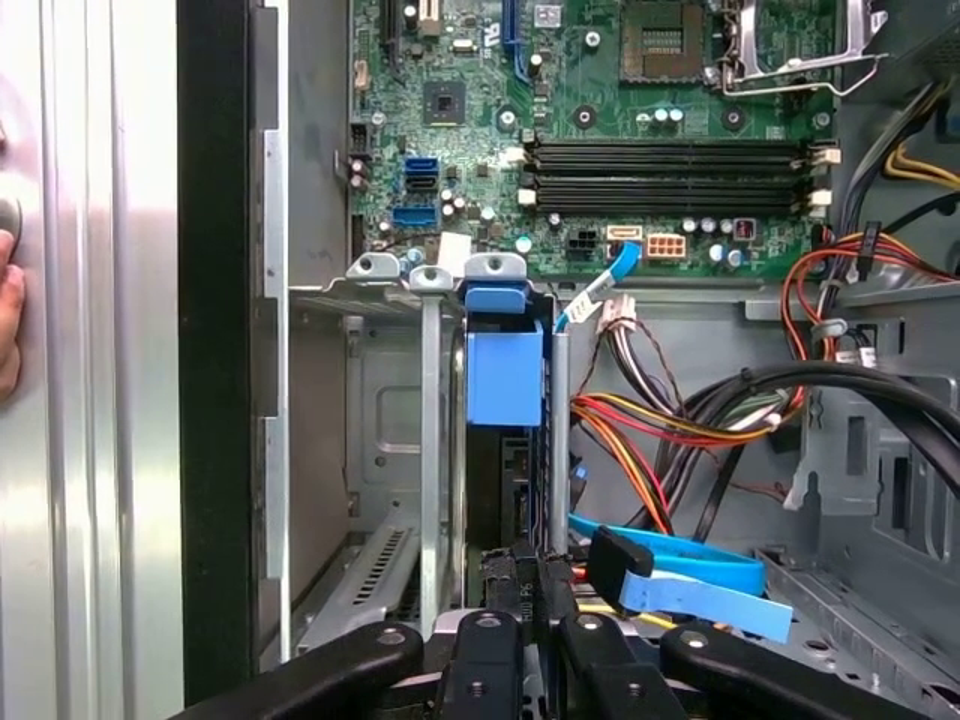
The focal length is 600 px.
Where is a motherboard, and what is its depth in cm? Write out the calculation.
Pixel: (551, 131)
Edge pixels: (350, 137), (828, 140)
Size in the image = sqrt((828 - 350)**2 + (140 - 137)**2) = 478 px
Actual size ~ 24.0 cm
Depth = focal length * actual size / size in the image = 600 * 24.0 / 478 = 30.1 cm
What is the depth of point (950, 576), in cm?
22.3
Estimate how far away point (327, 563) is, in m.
0.27
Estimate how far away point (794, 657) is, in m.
0.22
